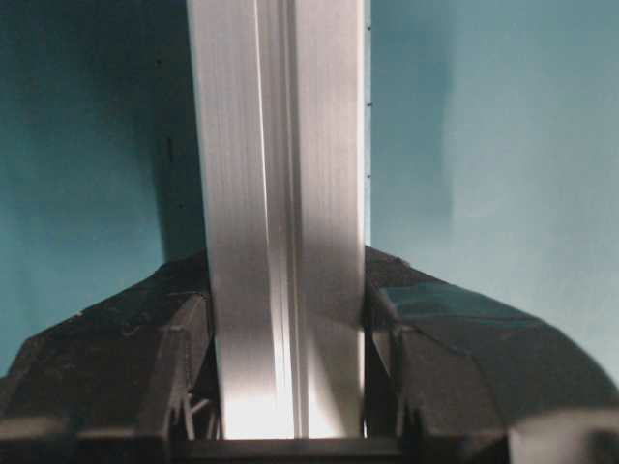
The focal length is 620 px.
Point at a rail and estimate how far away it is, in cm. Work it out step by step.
Pixel: (281, 145)
Opposite edges: (205, 220), (362, 218)
Span in pixels = √((362 - 205)² + (220 - 218)²) = 157 px
True span ≈ 2.9 cm
Depth = focal length · true span / span in pixels = 620 · 2.9 / 157 = 11.5 cm
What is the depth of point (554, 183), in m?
0.166
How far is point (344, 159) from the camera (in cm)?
11.1
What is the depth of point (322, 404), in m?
0.123
